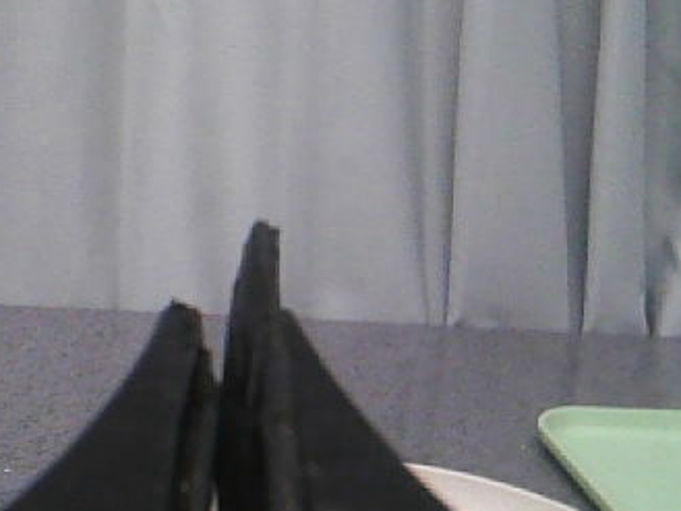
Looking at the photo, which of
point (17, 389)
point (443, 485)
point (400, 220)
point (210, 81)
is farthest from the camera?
point (400, 220)

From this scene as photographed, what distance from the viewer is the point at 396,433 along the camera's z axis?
0.607 metres

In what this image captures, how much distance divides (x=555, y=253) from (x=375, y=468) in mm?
762

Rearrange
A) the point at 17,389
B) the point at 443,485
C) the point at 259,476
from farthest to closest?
the point at 17,389 → the point at 443,485 → the point at 259,476

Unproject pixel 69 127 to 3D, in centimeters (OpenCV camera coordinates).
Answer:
(-20.5, -9.6, 74.7)

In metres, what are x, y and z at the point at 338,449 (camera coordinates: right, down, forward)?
(0.000, 0.016, 0.089)

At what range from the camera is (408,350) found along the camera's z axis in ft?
2.488

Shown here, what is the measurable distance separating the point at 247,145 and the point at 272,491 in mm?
699

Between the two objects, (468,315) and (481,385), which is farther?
(468,315)

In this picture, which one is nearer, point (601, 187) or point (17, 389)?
point (17, 389)

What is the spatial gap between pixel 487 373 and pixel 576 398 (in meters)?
0.061

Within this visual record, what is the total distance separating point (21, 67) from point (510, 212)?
39.2cm

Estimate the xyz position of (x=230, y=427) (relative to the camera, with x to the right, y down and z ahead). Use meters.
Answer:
(-0.013, 0.020, 0.119)

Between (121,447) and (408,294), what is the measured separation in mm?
744

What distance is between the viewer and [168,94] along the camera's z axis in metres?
0.755

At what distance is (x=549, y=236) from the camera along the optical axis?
82.5 centimetres

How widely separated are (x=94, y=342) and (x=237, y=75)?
0.225 metres

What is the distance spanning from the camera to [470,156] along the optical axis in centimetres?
79.4

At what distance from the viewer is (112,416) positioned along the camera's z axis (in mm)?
93

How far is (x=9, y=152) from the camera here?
0.743 meters

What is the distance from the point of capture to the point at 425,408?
652 millimetres

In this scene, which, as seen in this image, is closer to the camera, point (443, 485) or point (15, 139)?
point (443, 485)

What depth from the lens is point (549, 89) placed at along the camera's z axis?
31.17 inches
